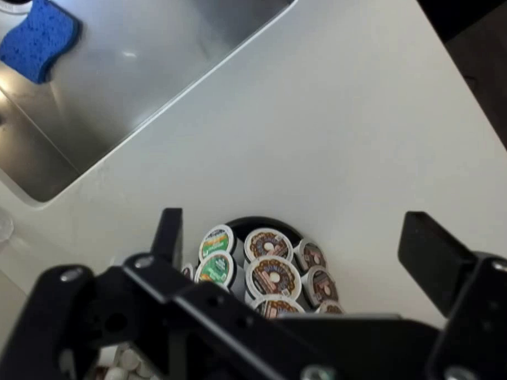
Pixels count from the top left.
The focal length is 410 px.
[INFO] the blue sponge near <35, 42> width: 7.1 centimetres
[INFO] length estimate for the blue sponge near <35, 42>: 11.4 centimetres
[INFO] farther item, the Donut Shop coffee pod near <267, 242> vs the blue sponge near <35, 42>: the blue sponge
